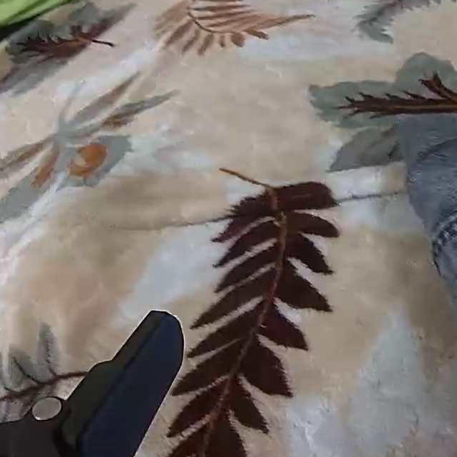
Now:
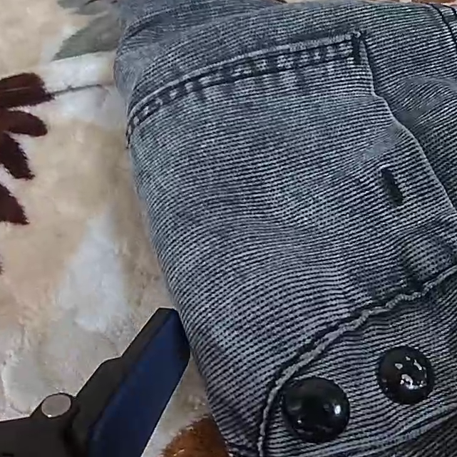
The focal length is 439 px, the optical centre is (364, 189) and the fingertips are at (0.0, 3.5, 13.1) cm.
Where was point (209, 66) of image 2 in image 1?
out of view
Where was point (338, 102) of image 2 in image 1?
out of view
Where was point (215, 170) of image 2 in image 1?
out of view
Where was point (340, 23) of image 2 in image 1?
out of view
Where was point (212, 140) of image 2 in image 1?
out of view
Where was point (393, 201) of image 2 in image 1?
out of view
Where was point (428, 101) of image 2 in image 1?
out of view
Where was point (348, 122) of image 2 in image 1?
out of view
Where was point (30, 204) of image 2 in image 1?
[331, 296]
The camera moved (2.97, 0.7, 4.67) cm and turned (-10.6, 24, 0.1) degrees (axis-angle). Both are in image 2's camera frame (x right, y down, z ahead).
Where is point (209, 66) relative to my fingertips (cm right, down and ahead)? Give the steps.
Match in image 1: out of view, so can't triangulate
Estimated depth ≈ 12.7 cm
Right of the camera ≈ -4.8 cm
Down from the camera ≈ -3.8 cm
Offset = (right, down, depth) - fingertips = (-4.8, -3.8, 12.7) - (0.0, 3.5, 13.1) = (-4.8, -7.3, -0.4) cm
Between the fingers? no
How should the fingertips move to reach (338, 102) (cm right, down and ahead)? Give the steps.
Match in image 1: out of view, so can't triangulate
Estimated depth ≈ 13.6 cm
Right of the camera = (x - centre x) * depth / focal length = (338 - 364) * 13.6 / 439 = -0.8 cm
Down from the camera = (y - centre y) * depth / focal length = (102 - 189) * 13.6 / 439 = -2.7 cm
Offset = (right, down, depth) - fingertips = (-0.8, -2.7, 13.6) - (0.0, 3.5, 13.1) = (-0.8, -6.2, 0.5) cm
Between the fingers? no
